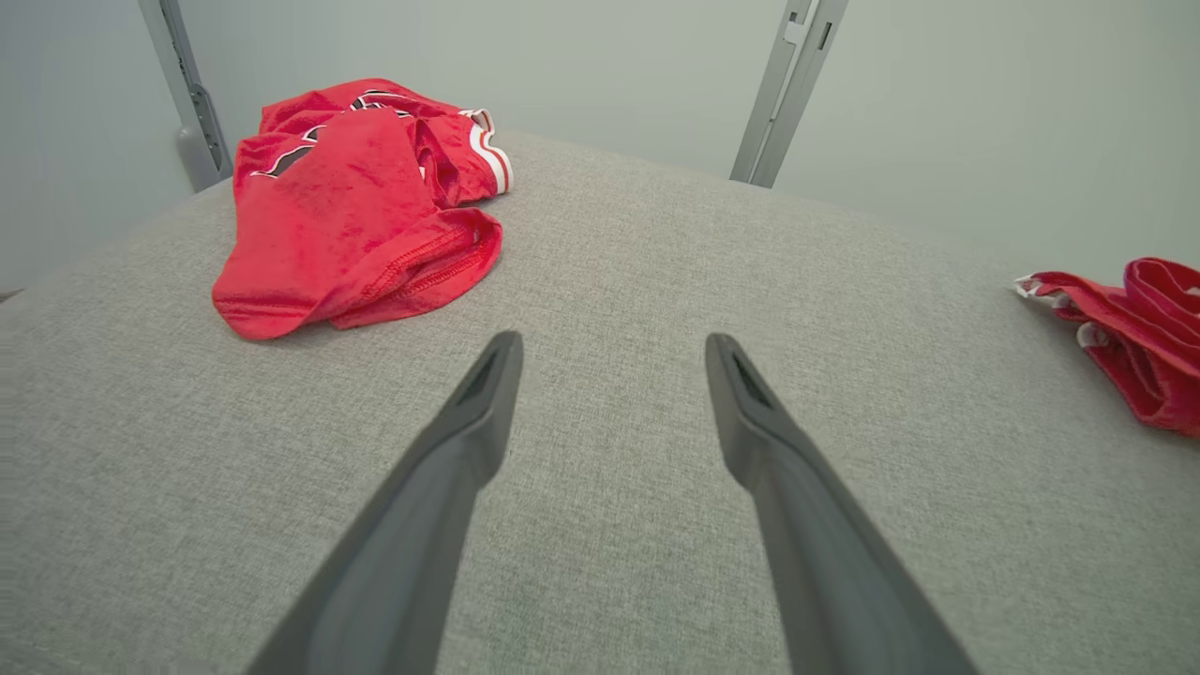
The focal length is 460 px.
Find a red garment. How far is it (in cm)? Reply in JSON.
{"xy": [360, 251], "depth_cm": 22.6}
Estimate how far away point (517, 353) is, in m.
0.099
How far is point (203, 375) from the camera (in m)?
0.197
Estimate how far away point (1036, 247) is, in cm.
75.7
